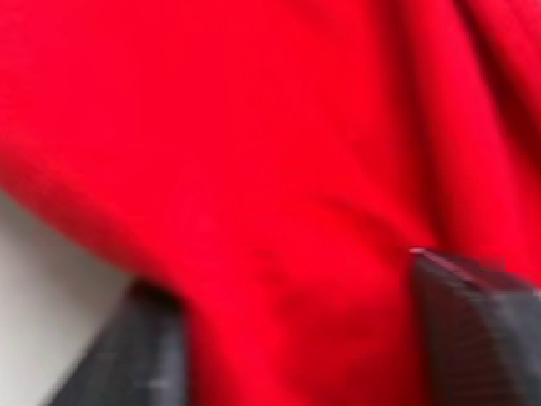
the spot at pixel 373,251 depth (from camera) (centimetres): 10.0
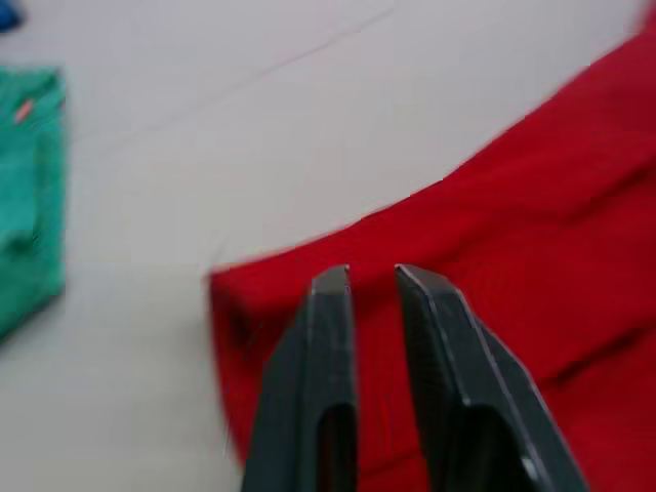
the spot at pixel 38,112 depth (from camera) (centimetres): 26.4
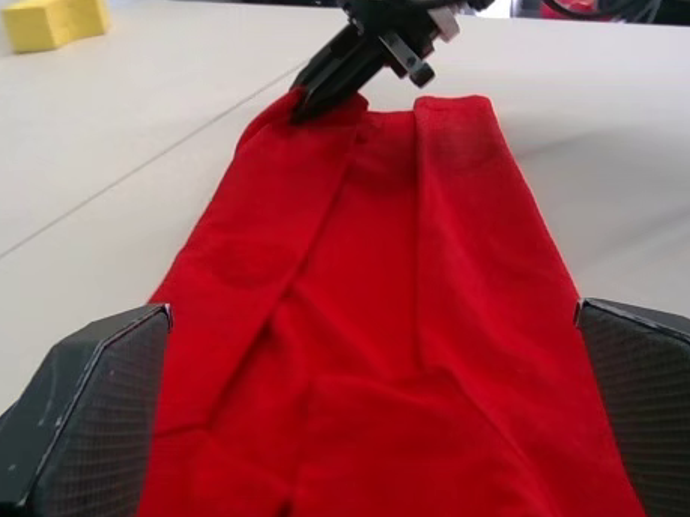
the spot at pixel 406,253 depth (from camera) (centimetres): 28.8
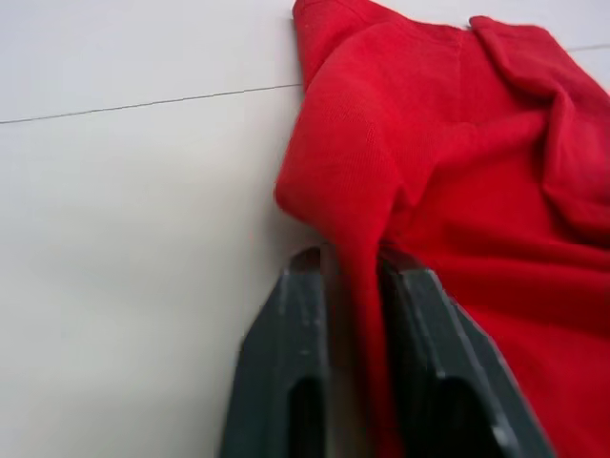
the spot at pixel 458,240 depth (from camera) (centimetres): 10.6
